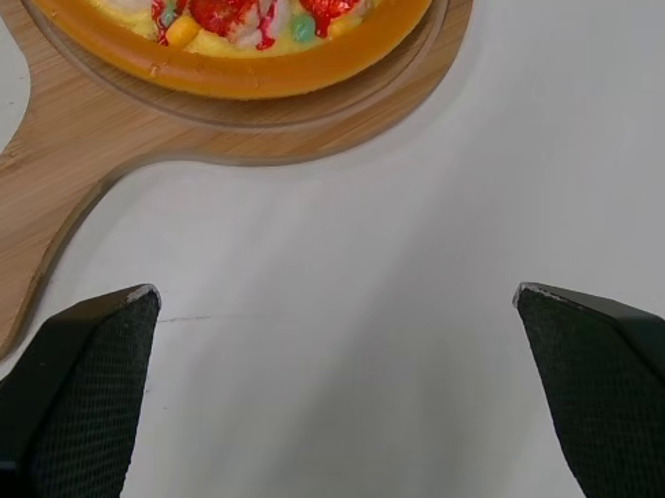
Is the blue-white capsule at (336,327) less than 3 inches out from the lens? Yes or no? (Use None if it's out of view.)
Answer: None
Distance of the peel at (271,128) from the lens? Report lengths in inches. Answer in a sentence. (Use None if it's out of view.)
Answer: Seen from the camera, the peel at (271,128) lies at a depth of 7.5 inches.
Find the handle and give the pixel. (Use None if it's out of view.)
Answer: (25,242)
Pixel (505,266) is how far from the camera? Report lengths in inches. Answer in a sentence.
Answer: In this image, the depth of pixel (505,266) is roughly 8.1 inches.
depth of pixel (358,333)
Report lengths in inches. Answer in a sentence.
Answer: Pixel (358,333) sits 7.4 inches from the camera.
